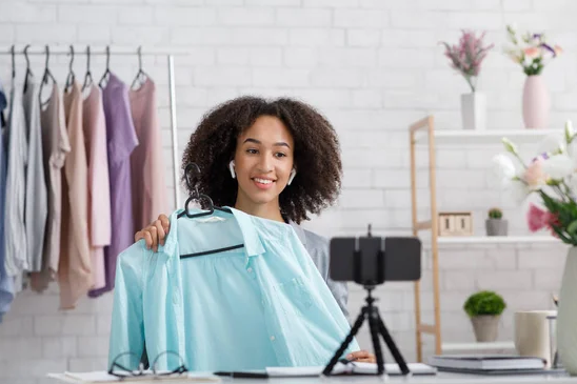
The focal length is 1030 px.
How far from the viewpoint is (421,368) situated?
71.0 inches

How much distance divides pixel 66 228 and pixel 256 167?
154 cm

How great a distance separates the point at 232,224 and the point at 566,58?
2.91 m

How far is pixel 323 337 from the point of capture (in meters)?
2.45

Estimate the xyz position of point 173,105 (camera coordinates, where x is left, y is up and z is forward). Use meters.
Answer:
(0.48, 0.36, 4.29)

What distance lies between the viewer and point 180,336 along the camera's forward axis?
239cm

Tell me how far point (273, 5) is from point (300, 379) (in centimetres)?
324

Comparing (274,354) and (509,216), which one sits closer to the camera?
(274,354)

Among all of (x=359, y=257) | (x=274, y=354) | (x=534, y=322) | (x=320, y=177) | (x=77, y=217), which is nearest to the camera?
(x=359, y=257)

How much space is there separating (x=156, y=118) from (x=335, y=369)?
8.53ft

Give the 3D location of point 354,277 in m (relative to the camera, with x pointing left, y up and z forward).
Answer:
(-0.11, -0.15, 1.75)

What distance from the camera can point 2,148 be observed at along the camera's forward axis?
4.12m

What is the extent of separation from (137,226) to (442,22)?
1758 millimetres

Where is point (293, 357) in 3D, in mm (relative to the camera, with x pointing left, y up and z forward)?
(-11, -381, 2368)

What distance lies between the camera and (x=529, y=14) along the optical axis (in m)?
4.91

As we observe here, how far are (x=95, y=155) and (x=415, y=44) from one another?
163 centimetres

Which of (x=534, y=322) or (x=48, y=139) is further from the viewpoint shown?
(x=48, y=139)

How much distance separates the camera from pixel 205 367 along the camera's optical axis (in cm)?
242

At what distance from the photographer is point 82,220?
13.5 ft

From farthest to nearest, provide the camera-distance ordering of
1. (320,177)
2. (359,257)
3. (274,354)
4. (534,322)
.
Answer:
(320,177) → (274,354) → (534,322) → (359,257)

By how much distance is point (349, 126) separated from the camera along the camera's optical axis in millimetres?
4748

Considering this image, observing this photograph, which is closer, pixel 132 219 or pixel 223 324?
pixel 223 324

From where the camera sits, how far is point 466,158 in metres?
4.83
